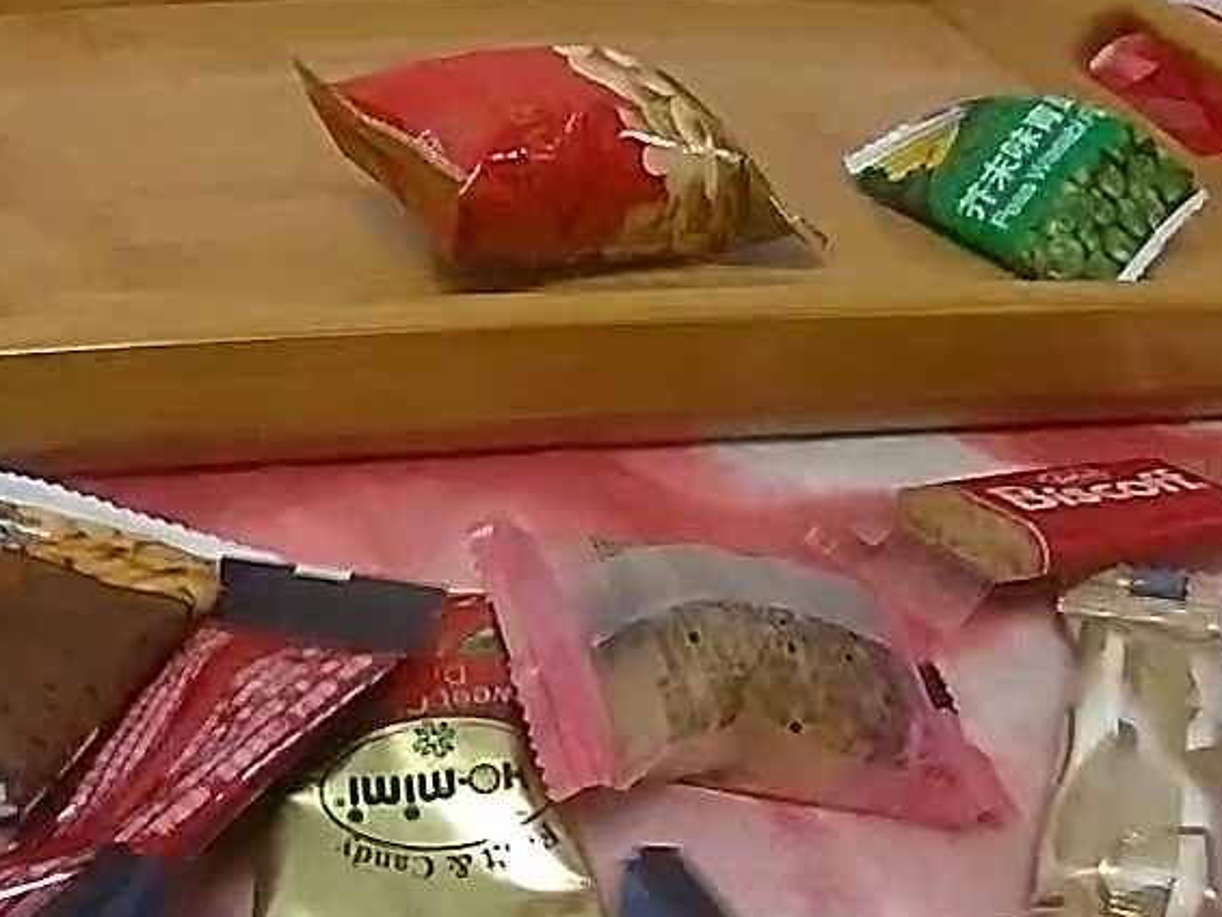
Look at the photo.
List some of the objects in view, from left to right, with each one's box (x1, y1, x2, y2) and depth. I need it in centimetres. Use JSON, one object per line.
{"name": "red snack packet", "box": [301, 43, 798, 273], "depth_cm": 27.2}
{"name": "pink candy wrapper", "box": [476, 526, 1008, 828], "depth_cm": 19.3}
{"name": "green snack packet", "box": [846, 95, 1205, 283], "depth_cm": 30.0}

